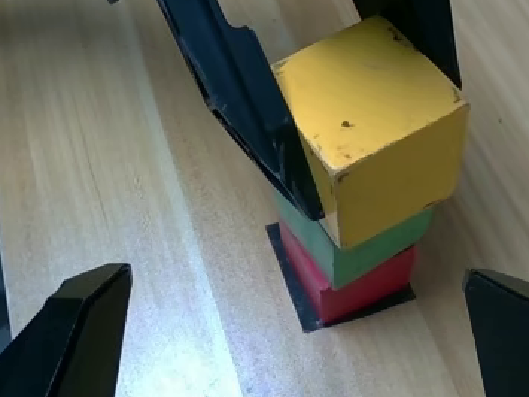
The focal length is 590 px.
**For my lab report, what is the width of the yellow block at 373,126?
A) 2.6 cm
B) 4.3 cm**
B

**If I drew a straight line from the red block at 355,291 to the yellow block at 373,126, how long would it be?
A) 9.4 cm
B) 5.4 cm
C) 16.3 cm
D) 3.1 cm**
A

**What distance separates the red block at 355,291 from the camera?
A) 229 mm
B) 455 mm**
A

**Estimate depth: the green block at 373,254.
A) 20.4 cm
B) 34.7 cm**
A

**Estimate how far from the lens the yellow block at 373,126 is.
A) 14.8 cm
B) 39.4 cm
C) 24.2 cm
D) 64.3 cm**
A

